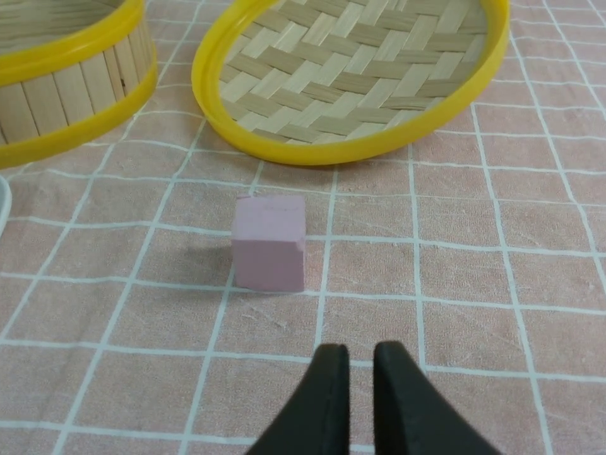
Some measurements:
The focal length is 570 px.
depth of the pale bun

I can't tell, because I don't see any pale bun.

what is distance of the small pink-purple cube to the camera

About 26.3 centimeters.

